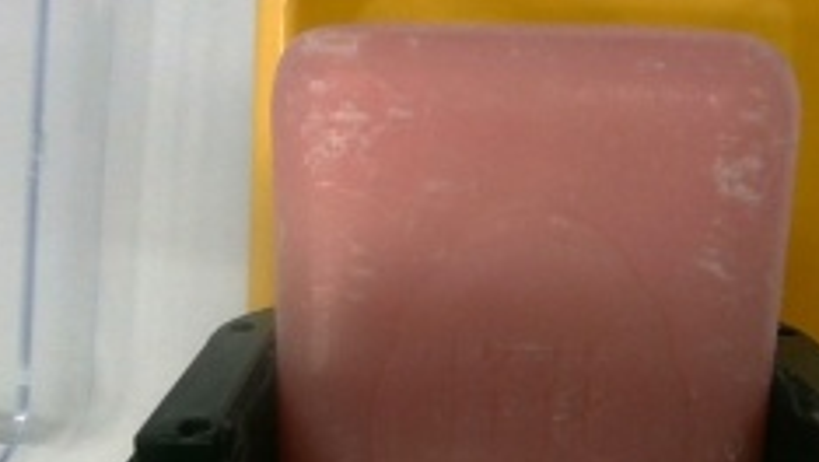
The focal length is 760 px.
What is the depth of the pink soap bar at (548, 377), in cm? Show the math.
Physical size ≈ 4.5 cm
Edge pixels: (276, 373), (766, 381)
Apparent size = √((766 - 276)² + (381 - 373)²) = 490 px
Distance = focal length · physical size / apparent size = 760 · 4.5 / 490 = 7.0 cm
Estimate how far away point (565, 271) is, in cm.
6.4
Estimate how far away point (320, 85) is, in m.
0.063
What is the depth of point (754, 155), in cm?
6.3
